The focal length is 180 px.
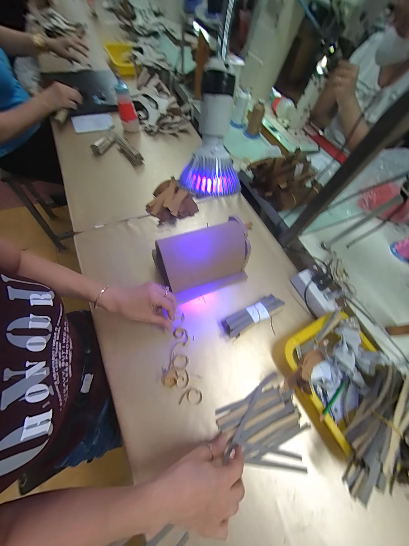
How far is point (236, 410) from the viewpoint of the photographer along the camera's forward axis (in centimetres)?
35.1

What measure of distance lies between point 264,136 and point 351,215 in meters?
0.462

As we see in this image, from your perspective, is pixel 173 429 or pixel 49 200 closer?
pixel 173 429

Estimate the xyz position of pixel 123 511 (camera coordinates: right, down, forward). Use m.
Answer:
(-0.100, 0.293, 0.223)

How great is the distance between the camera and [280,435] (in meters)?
0.342

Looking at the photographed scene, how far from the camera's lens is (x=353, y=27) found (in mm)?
514

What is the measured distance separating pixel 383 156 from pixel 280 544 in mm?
914

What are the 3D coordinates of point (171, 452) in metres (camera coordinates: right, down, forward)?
(-0.058, 0.314, 0.317)

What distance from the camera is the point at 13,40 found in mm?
779

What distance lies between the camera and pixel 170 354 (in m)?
0.382

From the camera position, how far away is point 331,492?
316 millimetres

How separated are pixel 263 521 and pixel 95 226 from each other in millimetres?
693

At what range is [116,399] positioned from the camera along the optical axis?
34.4cm

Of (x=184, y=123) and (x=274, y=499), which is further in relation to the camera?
(x=184, y=123)

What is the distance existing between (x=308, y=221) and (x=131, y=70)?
103.8 centimetres

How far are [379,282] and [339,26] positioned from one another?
0.719m

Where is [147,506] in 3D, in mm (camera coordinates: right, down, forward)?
(-71, 294, 227)

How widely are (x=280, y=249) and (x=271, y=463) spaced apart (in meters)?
0.488

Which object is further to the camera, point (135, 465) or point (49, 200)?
point (49, 200)

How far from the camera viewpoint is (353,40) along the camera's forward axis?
549 mm

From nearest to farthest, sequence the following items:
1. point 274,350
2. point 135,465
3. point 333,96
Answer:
1. point 135,465
2. point 274,350
3. point 333,96

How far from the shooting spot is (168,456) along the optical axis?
0.313 m

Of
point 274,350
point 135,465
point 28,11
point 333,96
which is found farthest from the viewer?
point 28,11
